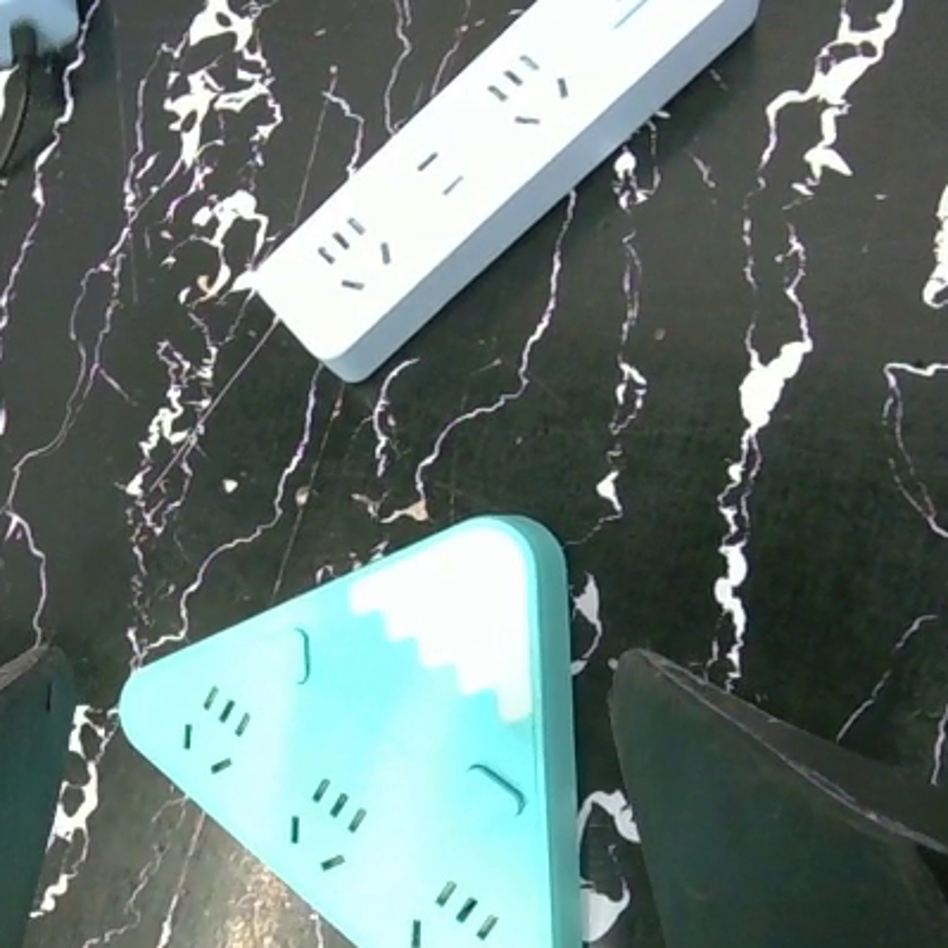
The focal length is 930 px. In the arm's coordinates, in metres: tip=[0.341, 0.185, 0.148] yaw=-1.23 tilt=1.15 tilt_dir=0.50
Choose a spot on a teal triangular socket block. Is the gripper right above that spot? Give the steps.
Teal triangular socket block: pixel (376, 730)
Where the gripper would land: (465, 713)
Error right in the image ≈ -0.024 m
Error up in the image ≈ -0.003 m
Image right, in the arm's axes = (cos(yaw), sin(yaw)) = (cos(-1.23), sin(-1.23)) = (0.334, -0.942)
Image up, in the arm's axes = (-sin(yaw), cos(yaw)) = (0.942, 0.334)
Move = error right × image right + error up × image up = -0.024 × (0.334, -0.942) + (-0.003) × (0.942, 0.334) = (-0.011, 0.022) m
New position = tip + move = (0.341, 0.185) + (-0.011, 0.022) = (0.330, 0.207) m
Distance to move = √((-0.011)² + 0.022²) = 0.025 m
Lined up (within 0.02 m)? 0.025 ≥ 0.02, so no
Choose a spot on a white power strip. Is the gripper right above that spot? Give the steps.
White power strip: pixel (609, 43)
Where the gripper would land: (465, 713)
Error right in the image ≈ 0.048 m
Error up in the image ≈ 0.192 m
Image right, in the arm's axes = (cos(yaw), sin(yaw)) = (cos(-1.23), sin(-1.23)) = (0.334, -0.942)
Image up, in the arm's axes = (-sin(yaw), cos(yaw)) = (0.942, 0.334)
Move = error right × image right + error up × image up = 0.048 × (0.334, -0.942) + 0.192 × (0.942, 0.334) = (0.197, 0.019) m
New position = tip + move = (0.341, 0.185) + (0.197, 0.019) = (0.538, 0.204) m
Distance to move = √(0.197² + 0.019²) = 0.198 m
Lined up (within 0.02 m)? 0.198 ≥ 0.02, so no
